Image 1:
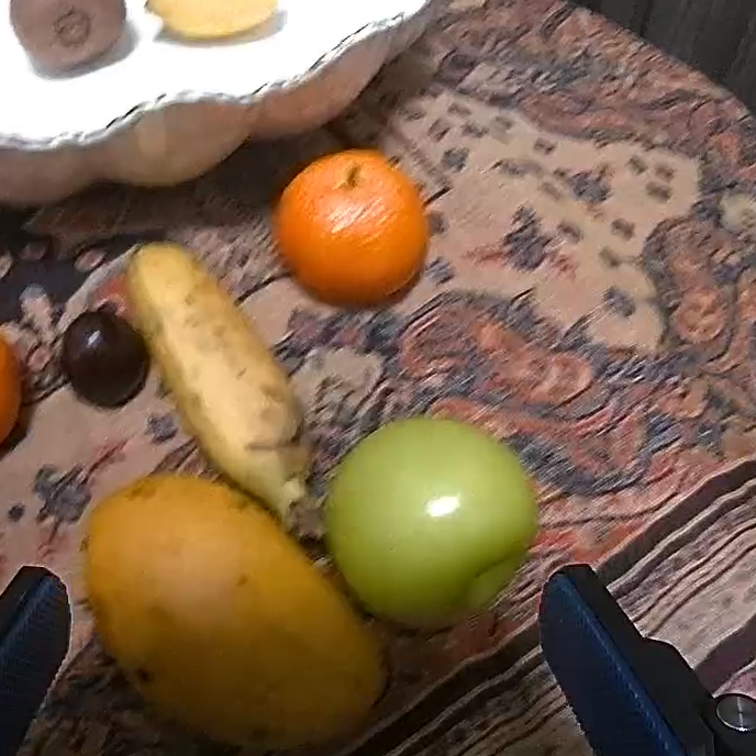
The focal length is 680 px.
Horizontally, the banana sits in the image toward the left.
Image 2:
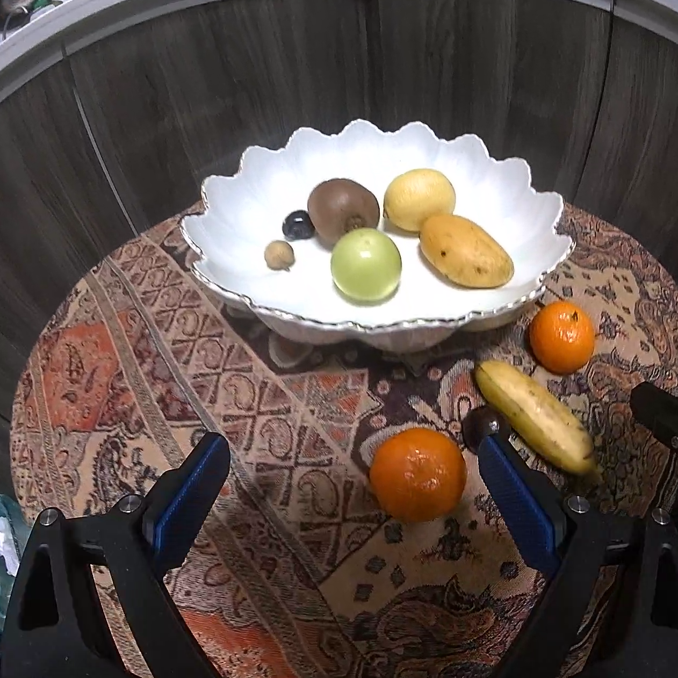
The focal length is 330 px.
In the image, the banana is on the right.
